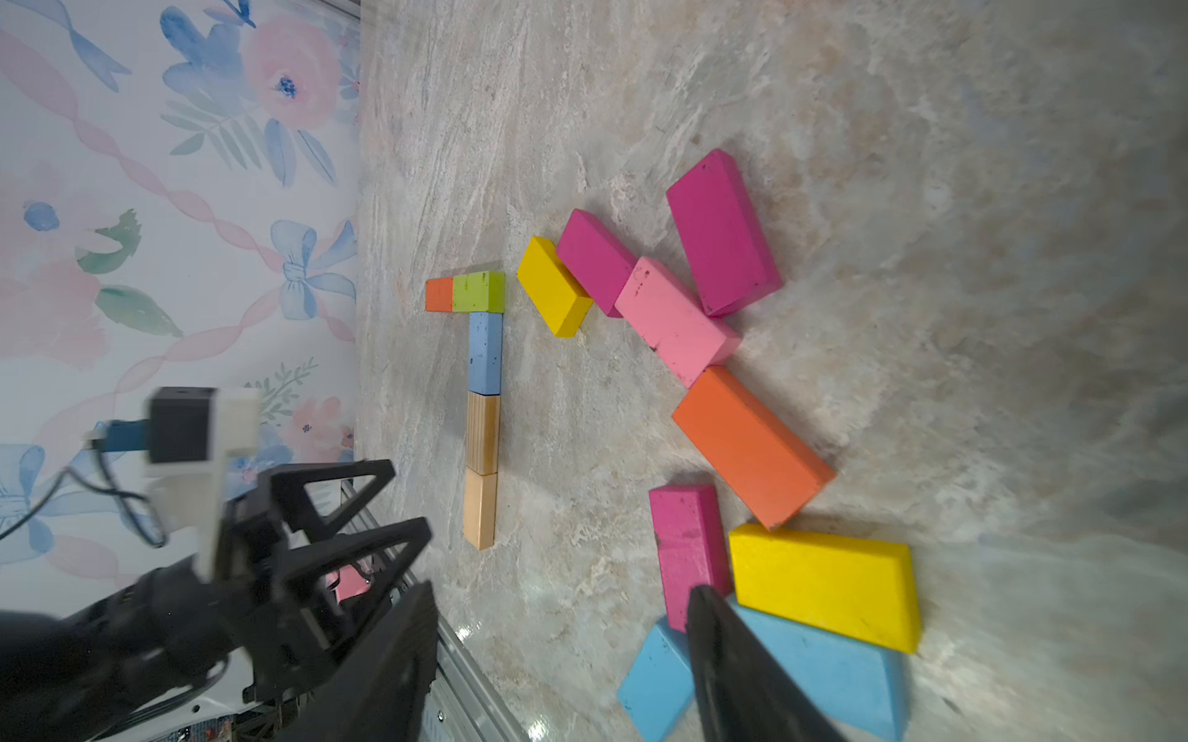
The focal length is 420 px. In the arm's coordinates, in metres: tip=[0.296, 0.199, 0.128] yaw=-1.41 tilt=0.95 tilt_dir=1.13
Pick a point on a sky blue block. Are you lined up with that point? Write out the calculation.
Sky blue block: pixel (658, 686)
Spot straight below the gripper: (767, 515)
Error right in the image ~ -0.054 m
Error up in the image ~ -0.090 m
Image right, in the arm's axes = (cos(yaw), sin(yaw)) = (cos(-1.41), sin(-1.41)) = (0.160, -0.987)
Image up, in the arm's axes = (-sin(yaw), cos(yaw)) = (0.987, 0.160)
Move = error right * image right + error up * image up = -0.054 * (0.160, -0.987) + (-0.090) * (0.987, 0.160) = (-0.097, 0.039) m
Target = tip + move = (0.296, 0.199) + (-0.097, 0.039) = (0.199, 0.238) m
Length of the move = sqrt((-0.097)**2 + 0.039**2) = 0.105 m
Lined up (within 0.02 m)? 0.105 >= 0.02, so no
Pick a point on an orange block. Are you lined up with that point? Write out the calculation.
Orange block: pixel (765, 462)
Spot straight below the gripper: (767, 515)
Error right in the image ~ -0.001 m
Error up in the image ~ 0.019 m
Image right, in the arm's axes = (cos(yaw), sin(yaw)) = (cos(-1.41), sin(-1.41)) = (0.160, -0.987)
Image up, in the arm's axes = (-sin(yaw), cos(yaw)) = (0.987, 0.160)
Move = error right * image right + error up * image up = -0.001 * (0.160, -0.987) + 0.019 * (0.987, 0.160) = (0.019, 0.004) m
Target = tip + move = (0.296, 0.199) + (0.019, 0.004) = (0.315, 0.203) m
Length of the move = sqrt(0.019**2 + 0.004**2) = 0.019 m
Lined up (within 0.02 m)? 0.019 < 0.02, so yes
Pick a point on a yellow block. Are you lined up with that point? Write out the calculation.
Yellow block: pixel (835, 583)
Spot straight below the gripper: (767, 515)
Error right in the image ~ 0.023 m
Error up in the image ~ -0.017 m
Image right, in the arm's axes = (cos(yaw), sin(yaw)) = (cos(-1.41), sin(-1.41)) = (0.160, -0.987)
Image up, in the arm's axes = (-sin(yaw), cos(yaw)) = (0.987, 0.160)
Move = error right * image right + error up * image up = 0.023 * (0.160, -0.987) + (-0.017) * (0.987, 0.160) = (-0.013, -0.025) m
Target = tip + move = (0.296, 0.199) + (-0.013, -0.025) = (0.283, 0.174) m
Length of the move = sqrt((-0.013)**2 + (-0.025)**2) = 0.028 m
Lined up (within 0.02 m)? 0.028 >= 0.02, so no
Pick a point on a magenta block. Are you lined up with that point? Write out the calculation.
Magenta block: pixel (736, 276)
Spot straight below the gripper: (767, 515)
Error right in the image ~ -0.011 m
Error up in the image ~ 0.089 m
Image right, in the arm's axes = (cos(yaw), sin(yaw)) = (cos(-1.41), sin(-1.41)) = (0.160, -0.987)
Image up, in the arm's axes = (-sin(yaw), cos(yaw)) = (0.987, 0.160)
Move = error right * image right + error up * image up = -0.011 * (0.160, -0.987) + 0.089 * (0.987, 0.160) = (0.086, 0.025) m
Target = tip + move = (0.296, 0.199) + (0.086, 0.025) = (0.382, 0.224) m
Length of the move = sqrt(0.086**2 + 0.025**2) = 0.090 m
Lined up (within 0.02 m)? 0.090 >= 0.02, so no
